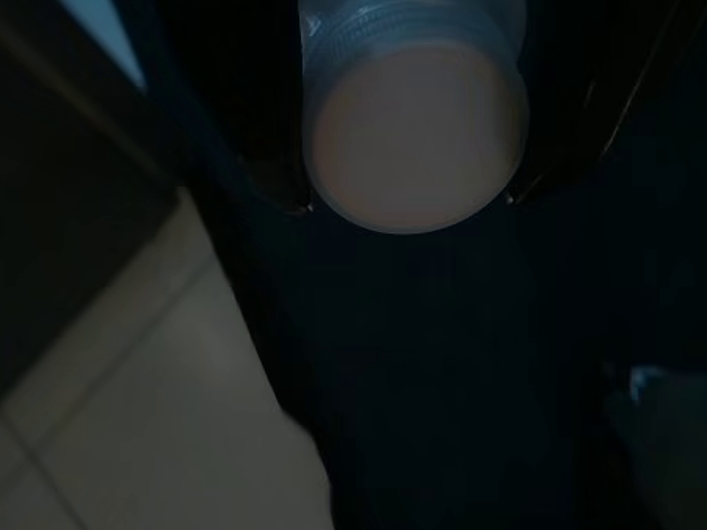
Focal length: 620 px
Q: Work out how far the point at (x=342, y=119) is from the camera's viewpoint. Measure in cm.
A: 8.3 centimeters.
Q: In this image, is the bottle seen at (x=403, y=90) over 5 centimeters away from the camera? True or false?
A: True.
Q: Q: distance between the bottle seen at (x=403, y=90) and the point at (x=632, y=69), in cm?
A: 2.8 centimeters.
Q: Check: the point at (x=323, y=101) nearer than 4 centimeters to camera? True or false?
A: False.
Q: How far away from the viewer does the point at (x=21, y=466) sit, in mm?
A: 812 millimeters.
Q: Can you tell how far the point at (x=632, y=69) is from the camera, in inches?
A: 3.0 inches.
